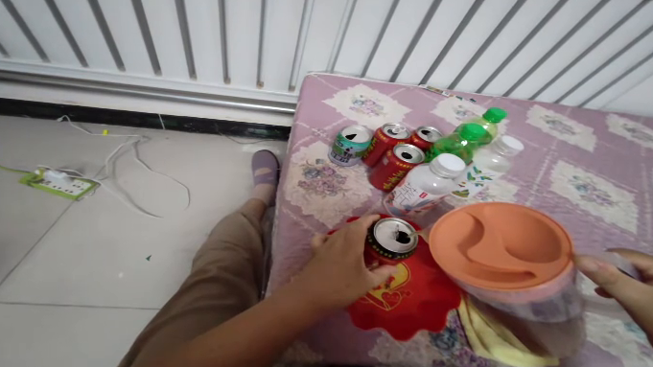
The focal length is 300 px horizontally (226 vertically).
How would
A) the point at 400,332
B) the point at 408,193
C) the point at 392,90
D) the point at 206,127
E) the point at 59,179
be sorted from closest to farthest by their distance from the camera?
the point at 400,332
the point at 408,193
the point at 392,90
the point at 59,179
the point at 206,127

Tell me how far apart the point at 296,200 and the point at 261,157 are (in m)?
0.521

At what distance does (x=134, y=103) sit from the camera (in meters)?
0.993

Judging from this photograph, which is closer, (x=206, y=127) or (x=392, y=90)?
(x=392, y=90)

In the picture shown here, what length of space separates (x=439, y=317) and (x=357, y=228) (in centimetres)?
17.2

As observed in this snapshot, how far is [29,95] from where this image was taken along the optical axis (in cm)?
94.0

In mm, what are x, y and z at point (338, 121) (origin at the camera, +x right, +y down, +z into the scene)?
(28, -192, 673)

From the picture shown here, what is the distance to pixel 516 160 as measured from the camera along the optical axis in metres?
0.690

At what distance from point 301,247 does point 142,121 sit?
1059 mm

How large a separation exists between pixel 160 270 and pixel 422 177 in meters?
0.810

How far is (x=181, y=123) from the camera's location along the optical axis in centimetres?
113.3

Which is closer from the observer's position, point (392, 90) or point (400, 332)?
point (400, 332)

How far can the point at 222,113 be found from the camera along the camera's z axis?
1.048m

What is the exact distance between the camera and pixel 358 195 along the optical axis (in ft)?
1.787

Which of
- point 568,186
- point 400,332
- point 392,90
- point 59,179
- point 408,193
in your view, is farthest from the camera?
point 59,179

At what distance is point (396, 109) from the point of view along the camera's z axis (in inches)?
29.33

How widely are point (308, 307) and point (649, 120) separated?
1401mm

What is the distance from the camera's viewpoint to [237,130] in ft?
3.959

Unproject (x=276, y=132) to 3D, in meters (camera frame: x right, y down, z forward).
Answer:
(-0.233, -0.321, 1.374)

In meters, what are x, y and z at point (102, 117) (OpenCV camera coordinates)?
(-0.870, -0.341, 1.129)

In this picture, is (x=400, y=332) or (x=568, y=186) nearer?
(x=400, y=332)

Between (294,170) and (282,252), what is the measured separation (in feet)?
0.616

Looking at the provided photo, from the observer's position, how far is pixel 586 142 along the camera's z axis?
81.9 centimetres
